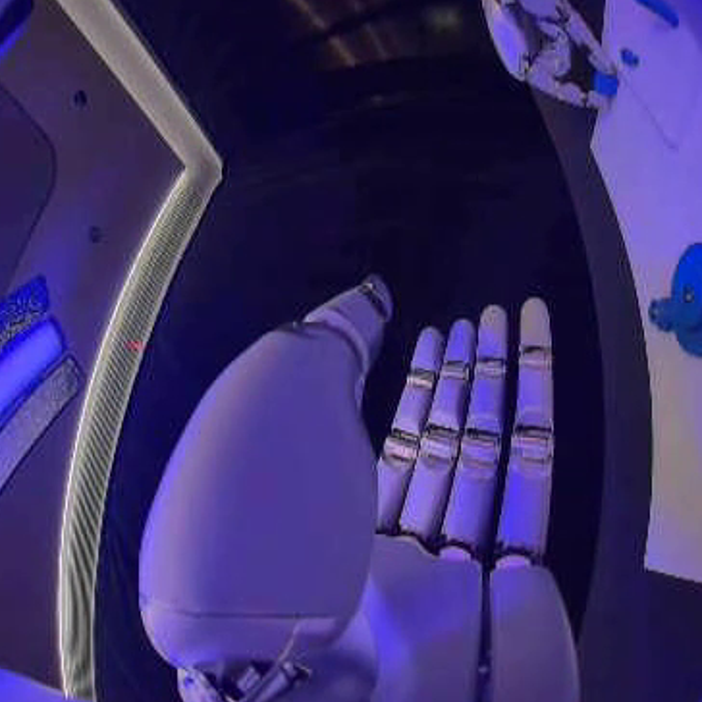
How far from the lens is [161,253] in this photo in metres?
1.36

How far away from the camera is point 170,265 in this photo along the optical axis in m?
1.39

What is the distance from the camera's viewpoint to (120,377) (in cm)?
109.2

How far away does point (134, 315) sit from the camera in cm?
119.6
